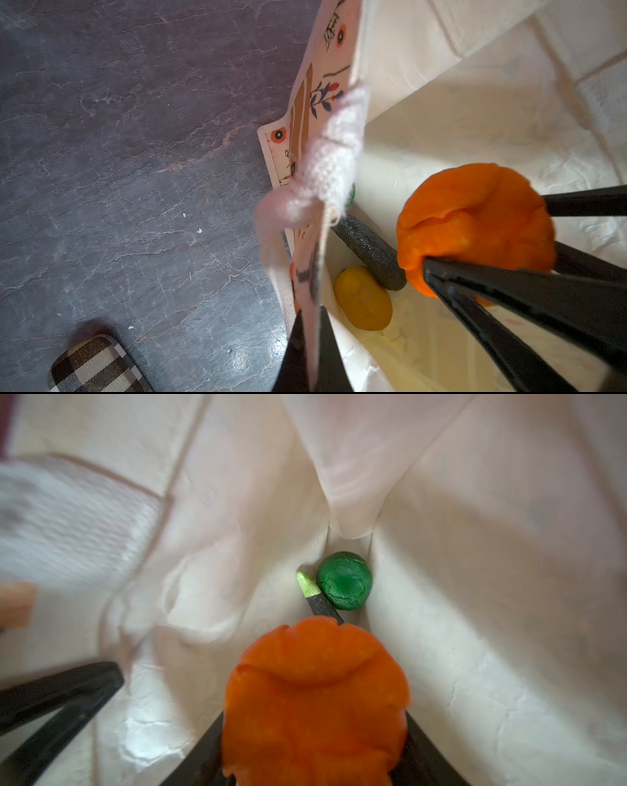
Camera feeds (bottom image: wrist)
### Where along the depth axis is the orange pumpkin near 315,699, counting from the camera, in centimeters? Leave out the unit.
7.0

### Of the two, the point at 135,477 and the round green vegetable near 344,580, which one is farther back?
round green vegetable near 344,580

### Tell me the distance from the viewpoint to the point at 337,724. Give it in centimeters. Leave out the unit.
6.6

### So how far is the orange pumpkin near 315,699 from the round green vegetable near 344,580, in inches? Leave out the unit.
7.4

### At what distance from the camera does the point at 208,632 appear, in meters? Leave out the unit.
0.159

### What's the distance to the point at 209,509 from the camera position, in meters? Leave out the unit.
0.090

